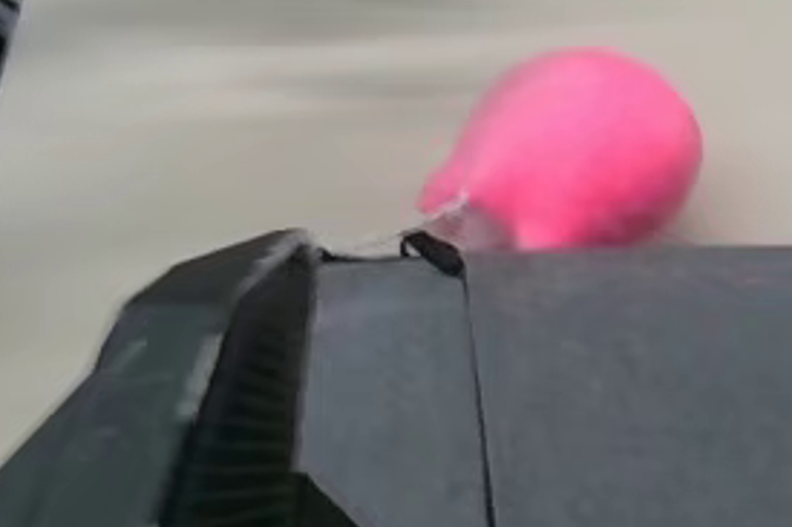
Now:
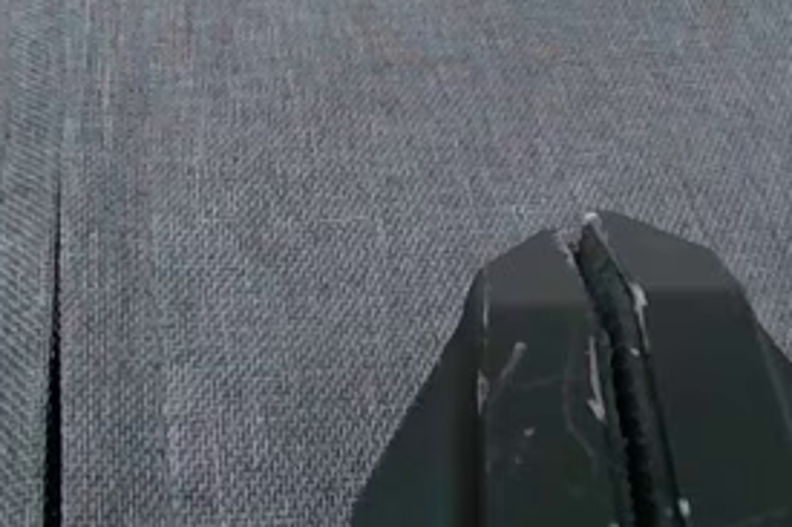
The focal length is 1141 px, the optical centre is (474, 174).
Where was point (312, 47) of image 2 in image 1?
[595, 419]
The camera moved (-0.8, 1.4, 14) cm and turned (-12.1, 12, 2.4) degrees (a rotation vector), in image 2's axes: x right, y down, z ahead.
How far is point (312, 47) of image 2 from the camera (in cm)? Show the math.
Same point in image 1: (595, 419)
Lens distortion: small
Corrected for the turn = (595, 419) rotated by (12.1, -12, -2.4) degrees = (359, 173)
Parallax in y = 173 - 47 = 126 px
Pixels from centre = 173 - 174 = -1 px
Depth = (focal length · move down - pixels from centre · move ahead) / parallax = (1141 · 1.4 - (-1) · 14) / 126 = (1597.4 - (-14)) / 126 = 1611.4 / 126 = 12.8 cm
